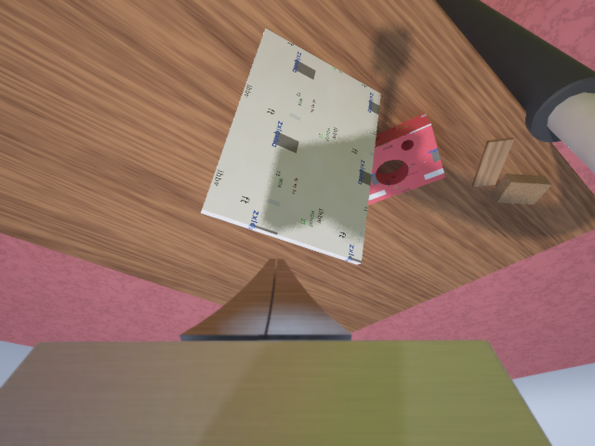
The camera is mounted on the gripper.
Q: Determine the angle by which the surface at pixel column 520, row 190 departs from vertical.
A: 90 deg
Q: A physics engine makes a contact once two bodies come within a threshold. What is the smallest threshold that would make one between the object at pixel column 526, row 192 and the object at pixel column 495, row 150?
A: 8 millimeters
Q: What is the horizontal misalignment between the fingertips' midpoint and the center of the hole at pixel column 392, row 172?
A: 224 millimeters
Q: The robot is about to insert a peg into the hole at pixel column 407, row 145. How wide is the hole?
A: 17 millimeters
